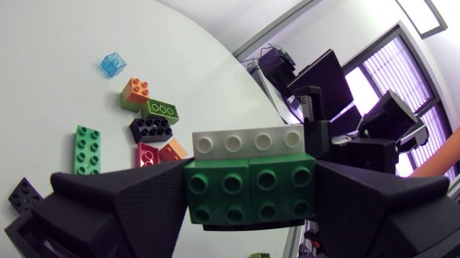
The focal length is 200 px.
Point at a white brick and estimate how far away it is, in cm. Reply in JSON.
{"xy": [250, 141], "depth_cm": 11.2}
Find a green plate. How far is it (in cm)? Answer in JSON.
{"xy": [88, 149], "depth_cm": 15.7}
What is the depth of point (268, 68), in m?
1.54
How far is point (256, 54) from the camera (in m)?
1.69
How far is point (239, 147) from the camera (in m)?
0.11
